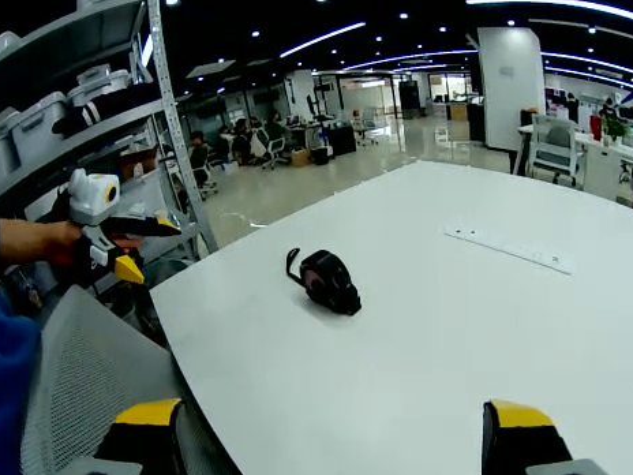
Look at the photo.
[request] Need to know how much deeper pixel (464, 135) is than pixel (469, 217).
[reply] ~4.958 m
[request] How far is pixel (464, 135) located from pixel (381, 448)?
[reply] ~6.757 m
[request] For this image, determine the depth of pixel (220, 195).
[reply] ~4.685 m
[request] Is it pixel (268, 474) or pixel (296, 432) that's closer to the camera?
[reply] Pixel (268, 474)
